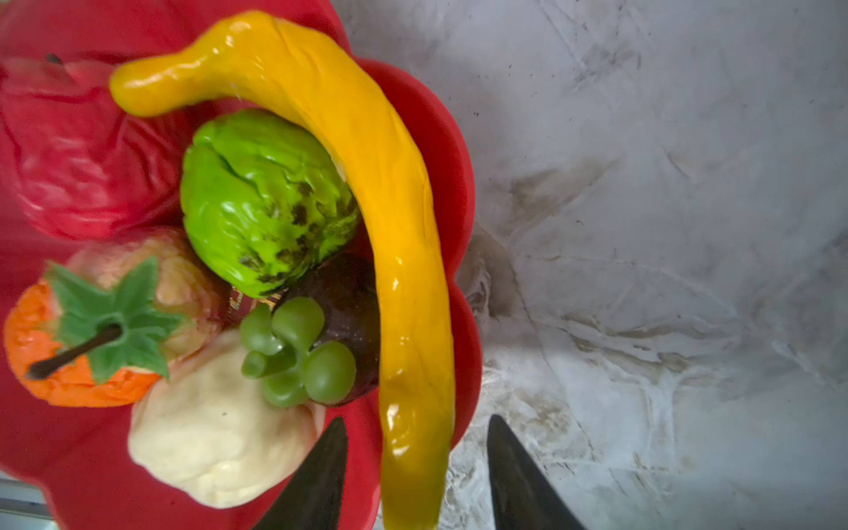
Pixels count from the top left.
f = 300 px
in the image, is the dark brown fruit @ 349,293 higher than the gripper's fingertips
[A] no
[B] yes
B
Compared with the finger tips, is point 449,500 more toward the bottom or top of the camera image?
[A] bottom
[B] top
A
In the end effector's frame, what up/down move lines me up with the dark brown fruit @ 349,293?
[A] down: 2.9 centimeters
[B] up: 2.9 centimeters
B
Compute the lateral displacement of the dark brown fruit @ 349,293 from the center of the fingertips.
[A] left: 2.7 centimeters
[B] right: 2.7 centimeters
A
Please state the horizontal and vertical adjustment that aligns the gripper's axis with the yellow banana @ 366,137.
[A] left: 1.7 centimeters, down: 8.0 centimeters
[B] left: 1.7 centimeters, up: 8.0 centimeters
B
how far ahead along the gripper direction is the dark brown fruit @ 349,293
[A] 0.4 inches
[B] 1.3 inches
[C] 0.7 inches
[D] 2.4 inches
B
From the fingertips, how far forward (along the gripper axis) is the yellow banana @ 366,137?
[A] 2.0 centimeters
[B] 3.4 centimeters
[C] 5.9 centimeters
B
